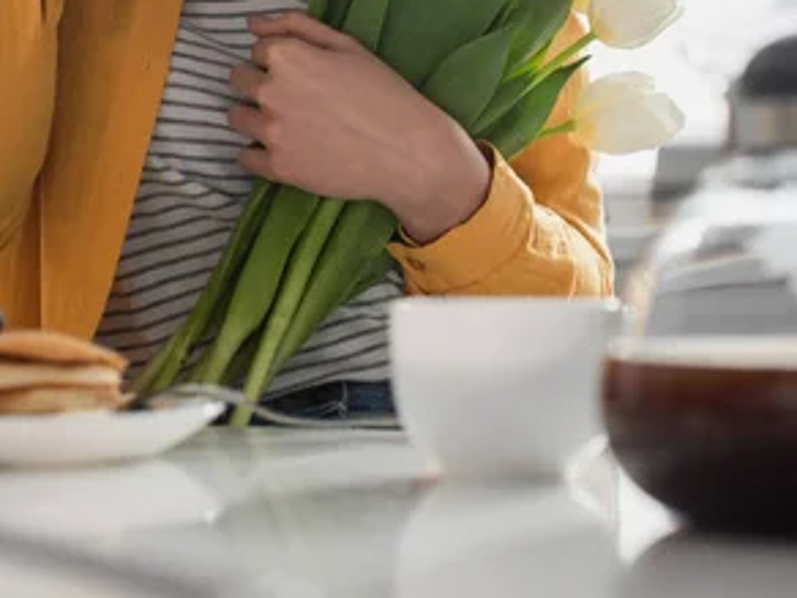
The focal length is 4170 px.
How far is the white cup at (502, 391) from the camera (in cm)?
156.9
